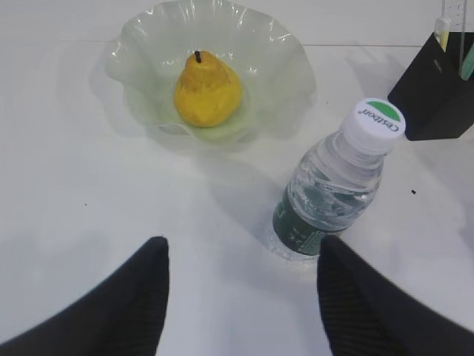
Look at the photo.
With left and right reversed by mistake, which of the bottle located at [333, 185] or the yellow pear would be picked as 'the one on the left'?
Answer: the bottle
Ranking the objects by how close they appear to the image's bottom edge, closest first, does the yellow pear rank above the bottle located at [333, 185]?
Answer: no
Pushing it away from the image centre, which direction does the black pen holder located at [435, 100] go: right or left?
Answer: right
Sweeping the yellow pear away from the bottle located at [333, 185] means moving it which way in the image, right or left?
Answer: left
Which statement about distance from the camera is true: the bottle located at [333, 185] is nearer or the yellow pear is nearer?
Answer: the bottle is nearer
After a quarter turn clockwise of the image, which of the bottle located at [333, 185] or the yellow pear lies closer to the right edge?
Answer: the yellow pear
